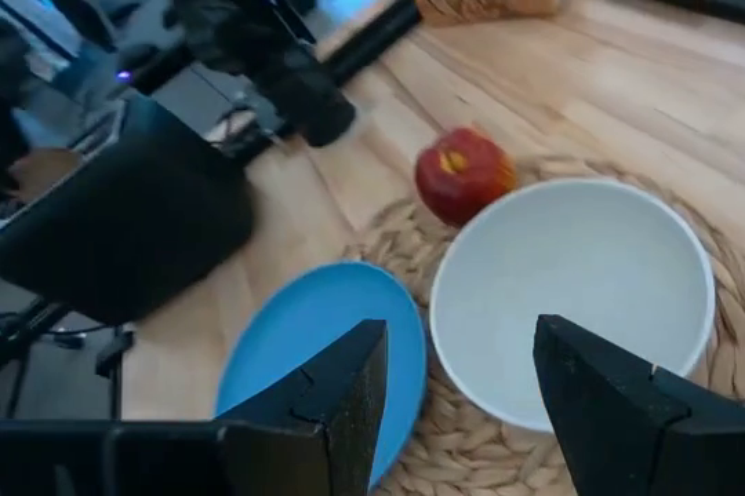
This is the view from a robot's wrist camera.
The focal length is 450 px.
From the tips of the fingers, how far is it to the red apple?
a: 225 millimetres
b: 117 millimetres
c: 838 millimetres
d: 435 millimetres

a: 225 millimetres

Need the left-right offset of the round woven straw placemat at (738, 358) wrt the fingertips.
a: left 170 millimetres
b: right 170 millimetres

b: right 170 millimetres

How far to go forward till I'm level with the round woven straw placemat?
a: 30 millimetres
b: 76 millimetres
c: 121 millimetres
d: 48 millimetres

c: 121 millimetres

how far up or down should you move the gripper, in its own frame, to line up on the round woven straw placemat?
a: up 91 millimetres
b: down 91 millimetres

b: down 91 millimetres

